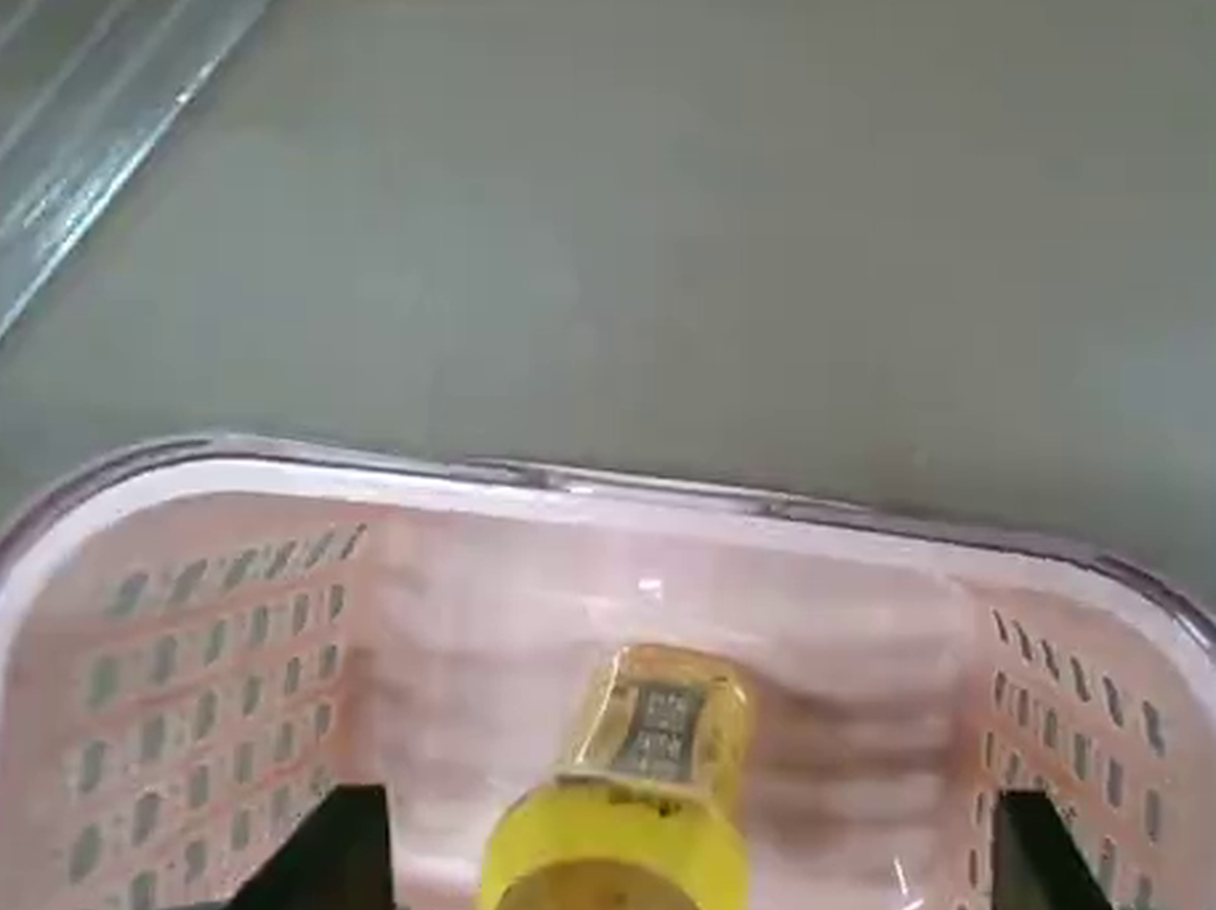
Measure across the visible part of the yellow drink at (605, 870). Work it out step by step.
Actual size: about 5.8 cm
Endpoints: (481, 865), (745, 876)
Apparent size = sqrt((745 - 481)^2 + (876 - 865)^2) = 264 px
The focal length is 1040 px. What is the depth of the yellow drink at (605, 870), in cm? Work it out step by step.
Depth = focal length * actual size / apparent size = 1040 * 5.8 / 264 = 22.8 cm
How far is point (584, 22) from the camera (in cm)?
38.6
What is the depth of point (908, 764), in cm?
39.5
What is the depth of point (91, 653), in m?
0.24
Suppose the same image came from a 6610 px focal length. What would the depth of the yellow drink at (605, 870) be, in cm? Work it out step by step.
Depth = focal length * actual size / apparent size = 6610 * 5.8 / 264 = 145.2 cm
